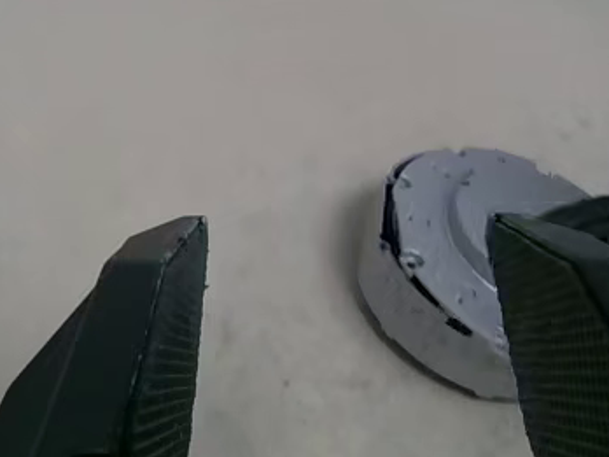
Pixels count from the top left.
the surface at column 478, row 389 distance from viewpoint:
20.8 cm.
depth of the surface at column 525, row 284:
9.4 cm.
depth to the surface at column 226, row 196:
25.2 cm.
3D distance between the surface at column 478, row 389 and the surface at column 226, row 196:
10.7 cm.
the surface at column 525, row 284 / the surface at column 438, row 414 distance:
12.7 cm.
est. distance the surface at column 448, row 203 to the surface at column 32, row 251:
13.0 cm.
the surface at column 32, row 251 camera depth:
21.2 cm.
